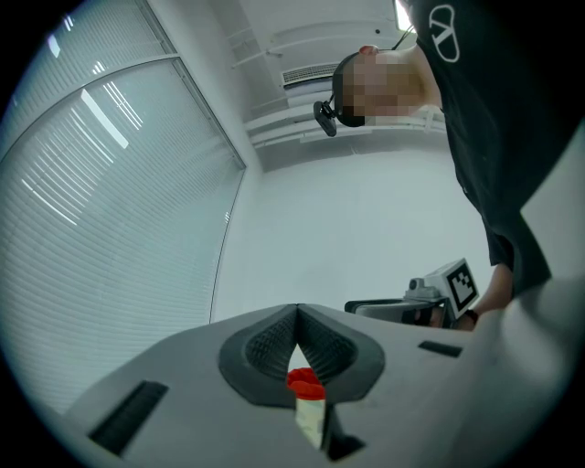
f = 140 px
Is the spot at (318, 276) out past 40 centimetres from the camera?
Yes.
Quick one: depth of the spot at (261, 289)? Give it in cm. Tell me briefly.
Looks like 94.2 centimetres.
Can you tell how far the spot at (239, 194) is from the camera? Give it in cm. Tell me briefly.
About 109.0 centimetres from the camera.
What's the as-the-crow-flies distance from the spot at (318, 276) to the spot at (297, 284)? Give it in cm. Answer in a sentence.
It comes to 15.1 centimetres.
